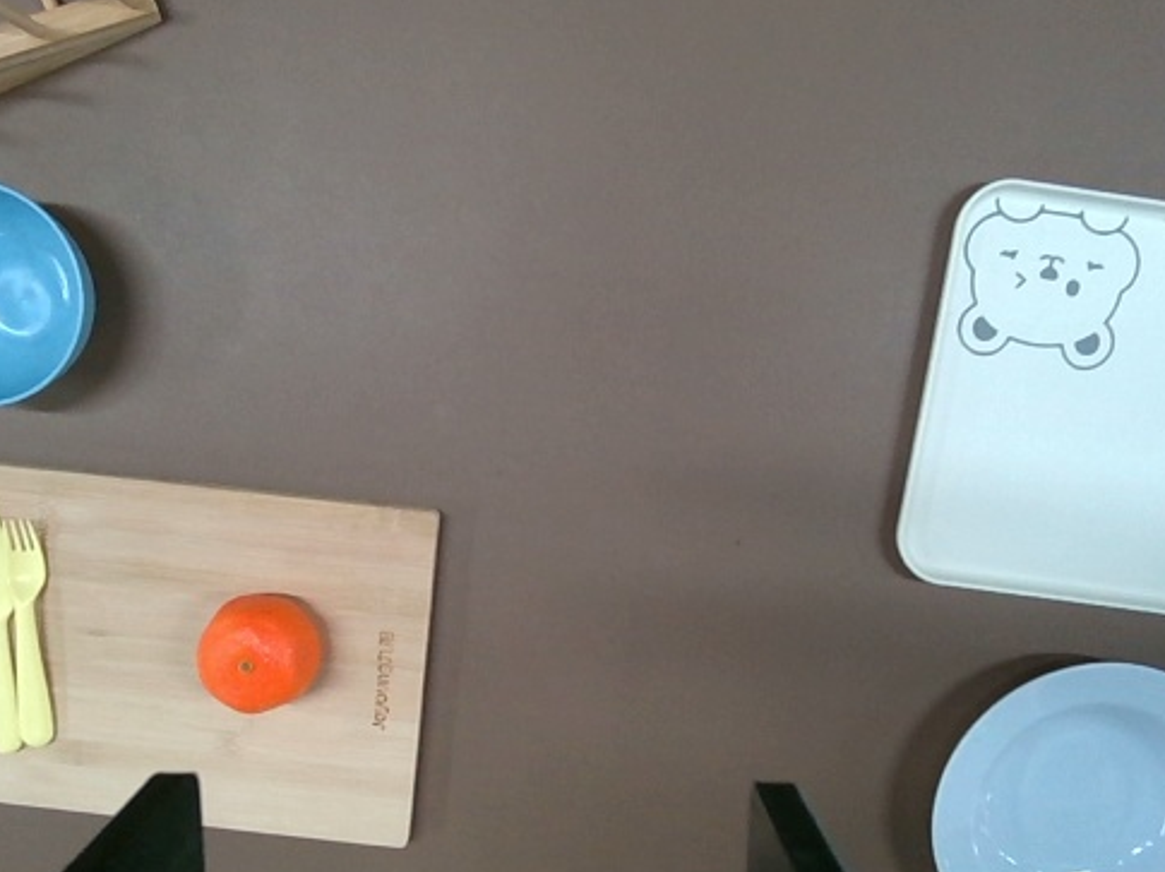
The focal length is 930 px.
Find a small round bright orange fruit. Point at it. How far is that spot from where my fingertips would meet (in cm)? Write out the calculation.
Where the fingertips would meet: pixel (477, 833), depth ≈ 16.4 cm
Small round bright orange fruit: pixel (258, 649), depth ≈ 56.7 cm
Forward = object depth − fingertip depth = 56.7 − 16.4 = 40.3 cm
Right of the fingertips ≈ -15.9 cm
Down from the fingertips ≈ 4.0 cm
Total distance = √(forward² + right² + down²) = √(40.3² + (-15.9)² + 4.0²) = 43.5 cm
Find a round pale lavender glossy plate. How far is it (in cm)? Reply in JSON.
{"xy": [1094, 810], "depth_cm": 64.5}
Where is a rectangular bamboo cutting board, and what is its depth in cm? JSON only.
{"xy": [147, 738], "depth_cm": 63.8}
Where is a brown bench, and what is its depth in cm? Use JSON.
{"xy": [556, 255], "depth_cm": 60.2}
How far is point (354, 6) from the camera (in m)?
0.581
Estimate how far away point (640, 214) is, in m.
0.598
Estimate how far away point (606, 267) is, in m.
0.603
